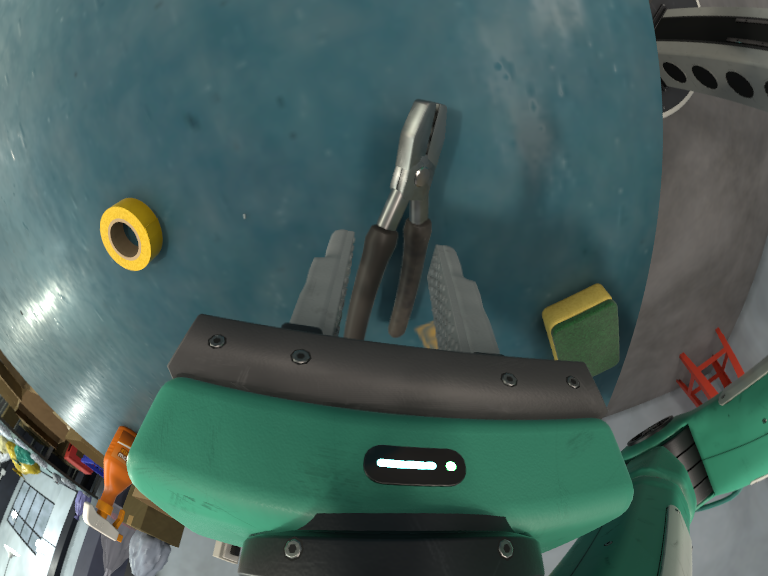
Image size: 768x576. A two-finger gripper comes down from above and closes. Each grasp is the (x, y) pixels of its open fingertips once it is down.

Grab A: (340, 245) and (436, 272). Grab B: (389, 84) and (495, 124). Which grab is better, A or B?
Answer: A

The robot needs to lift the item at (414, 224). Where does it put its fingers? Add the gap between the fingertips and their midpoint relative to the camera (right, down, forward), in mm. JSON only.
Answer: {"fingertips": [[347, 228], [443, 248]], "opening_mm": 61, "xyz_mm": [8, -30, 200]}

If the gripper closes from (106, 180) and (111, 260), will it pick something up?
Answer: No

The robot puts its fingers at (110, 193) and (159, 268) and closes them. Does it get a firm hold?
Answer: Yes

